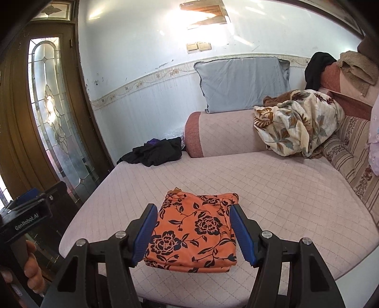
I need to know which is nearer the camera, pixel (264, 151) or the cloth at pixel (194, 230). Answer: the cloth at pixel (194, 230)
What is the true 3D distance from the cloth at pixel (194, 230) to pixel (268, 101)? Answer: 76.3 cm
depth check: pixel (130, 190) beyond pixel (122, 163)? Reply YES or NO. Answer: NO
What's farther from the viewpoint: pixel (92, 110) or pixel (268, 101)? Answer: pixel (92, 110)
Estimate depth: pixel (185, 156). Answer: 85.0 cm
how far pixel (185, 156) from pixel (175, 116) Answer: 39.8 cm
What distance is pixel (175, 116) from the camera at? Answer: 106.4 cm
